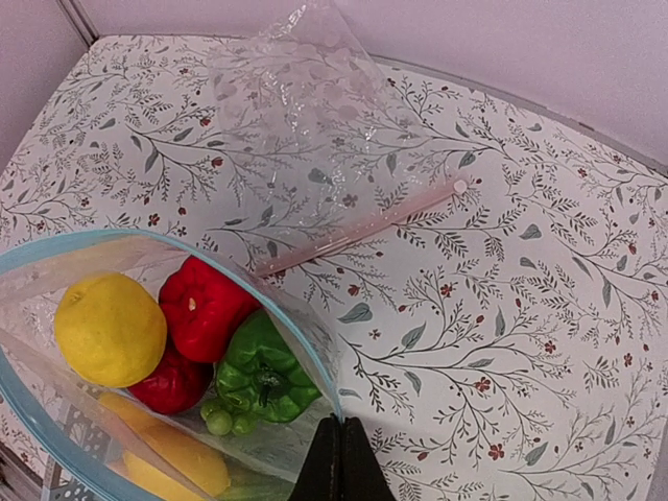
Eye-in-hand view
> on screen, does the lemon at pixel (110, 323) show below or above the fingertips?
above
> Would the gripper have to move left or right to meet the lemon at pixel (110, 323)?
left
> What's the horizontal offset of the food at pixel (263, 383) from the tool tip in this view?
left: 1.8 inches
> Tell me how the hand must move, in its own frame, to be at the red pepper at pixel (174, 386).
left: 4.6 inches; down: 4.0 inches; forward: 4.0 inches
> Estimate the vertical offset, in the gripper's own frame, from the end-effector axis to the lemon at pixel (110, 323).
down: 1.1 inches
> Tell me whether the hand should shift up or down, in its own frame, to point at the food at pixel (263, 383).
down
